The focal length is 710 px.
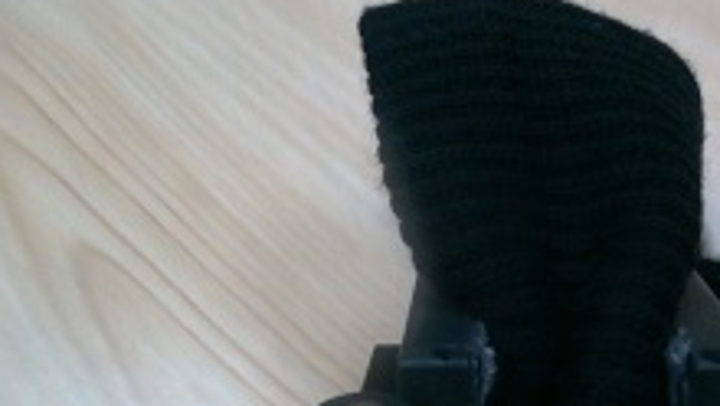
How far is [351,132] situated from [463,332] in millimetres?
91

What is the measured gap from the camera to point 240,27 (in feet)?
0.64

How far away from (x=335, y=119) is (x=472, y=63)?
82 millimetres

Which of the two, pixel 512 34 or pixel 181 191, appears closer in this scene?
pixel 512 34

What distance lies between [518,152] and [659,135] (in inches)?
0.75

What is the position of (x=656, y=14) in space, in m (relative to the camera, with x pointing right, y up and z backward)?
(0.070, 0.045, -0.164)

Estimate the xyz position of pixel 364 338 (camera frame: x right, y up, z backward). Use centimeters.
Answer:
(0.1, -2.6, -13.6)

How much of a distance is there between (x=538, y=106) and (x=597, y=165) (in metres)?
0.01

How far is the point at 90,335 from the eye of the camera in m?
0.15

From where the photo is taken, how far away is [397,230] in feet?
0.48

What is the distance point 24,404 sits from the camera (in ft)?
0.48

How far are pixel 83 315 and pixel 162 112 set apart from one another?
0.05 m

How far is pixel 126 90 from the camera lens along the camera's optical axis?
190mm

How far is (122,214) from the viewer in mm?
168

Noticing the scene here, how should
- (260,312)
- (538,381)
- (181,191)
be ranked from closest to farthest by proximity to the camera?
(538,381) < (260,312) < (181,191)

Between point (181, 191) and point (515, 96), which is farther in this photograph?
point (181, 191)

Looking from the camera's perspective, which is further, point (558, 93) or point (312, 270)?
point (312, 270)

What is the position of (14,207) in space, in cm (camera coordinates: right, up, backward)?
(-7.7, -0.2, -17.6)

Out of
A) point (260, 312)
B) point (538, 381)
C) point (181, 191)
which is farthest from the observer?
point (181, 191)

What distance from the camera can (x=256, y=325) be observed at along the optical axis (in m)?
0.14

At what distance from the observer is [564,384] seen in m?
0.08

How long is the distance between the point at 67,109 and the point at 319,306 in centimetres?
9.0

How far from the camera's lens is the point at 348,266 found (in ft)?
0.48
